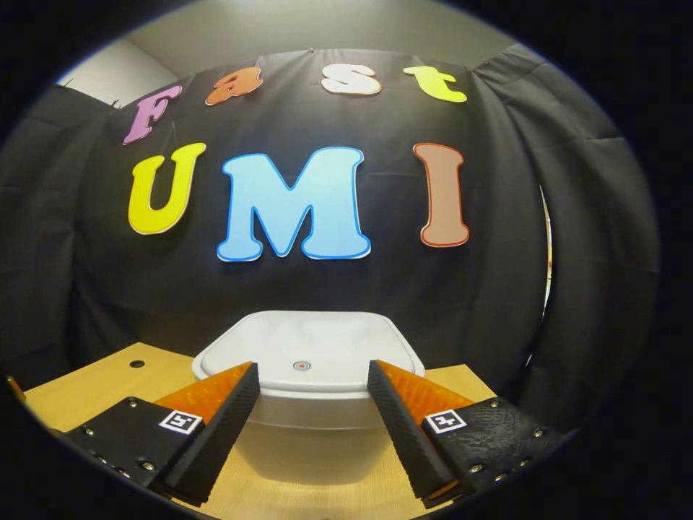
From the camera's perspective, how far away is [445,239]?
0.523 meters

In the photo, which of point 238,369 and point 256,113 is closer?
point 238,369

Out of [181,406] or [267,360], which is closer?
[181,406]

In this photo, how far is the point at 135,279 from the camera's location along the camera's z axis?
481 mm

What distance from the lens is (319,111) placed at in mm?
494

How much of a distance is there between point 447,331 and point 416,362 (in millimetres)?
454

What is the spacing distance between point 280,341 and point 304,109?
24.70 inches

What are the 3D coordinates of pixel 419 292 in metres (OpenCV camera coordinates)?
(0.178, 0.088, 0.536)

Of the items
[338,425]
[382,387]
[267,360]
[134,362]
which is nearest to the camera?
[382,387]

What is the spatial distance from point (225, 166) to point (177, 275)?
347mm

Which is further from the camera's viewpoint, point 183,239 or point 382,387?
point 183,239

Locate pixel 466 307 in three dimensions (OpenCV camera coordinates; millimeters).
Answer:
(335, 142, 561)

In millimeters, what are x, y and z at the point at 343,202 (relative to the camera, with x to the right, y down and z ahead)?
(-5, -137, 473)

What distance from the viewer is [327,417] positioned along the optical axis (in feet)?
0.452

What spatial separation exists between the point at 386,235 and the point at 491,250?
31.2cm

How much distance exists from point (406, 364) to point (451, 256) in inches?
16.81

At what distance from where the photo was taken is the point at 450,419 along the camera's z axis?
0.209 feet

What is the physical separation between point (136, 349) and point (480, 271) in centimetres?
114.3

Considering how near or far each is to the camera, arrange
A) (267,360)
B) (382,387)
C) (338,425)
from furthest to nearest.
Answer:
(267,360) > (338,425) > (382,387)

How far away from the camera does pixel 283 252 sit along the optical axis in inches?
18.60

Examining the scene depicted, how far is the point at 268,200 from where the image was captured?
1.534 feet

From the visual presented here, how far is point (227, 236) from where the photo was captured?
1.536 ft

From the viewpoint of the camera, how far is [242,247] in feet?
1.537
